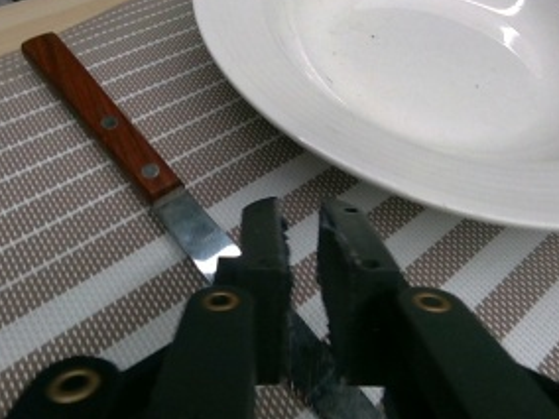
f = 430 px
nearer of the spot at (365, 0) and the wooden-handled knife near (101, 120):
the wooden-handled knife near (101, 120)
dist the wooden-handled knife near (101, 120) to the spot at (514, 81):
172 mm
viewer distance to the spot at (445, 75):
186 mm
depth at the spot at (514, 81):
188 mm
